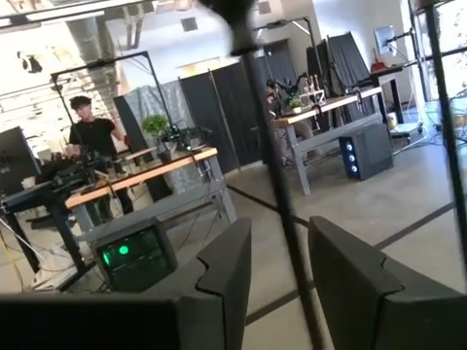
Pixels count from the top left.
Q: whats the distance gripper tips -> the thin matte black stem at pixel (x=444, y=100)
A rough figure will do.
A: ~9 centimeters.
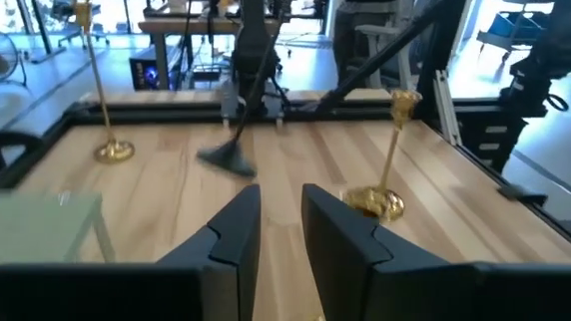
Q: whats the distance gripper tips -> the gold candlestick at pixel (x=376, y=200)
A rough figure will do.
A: ~38 centimeters.
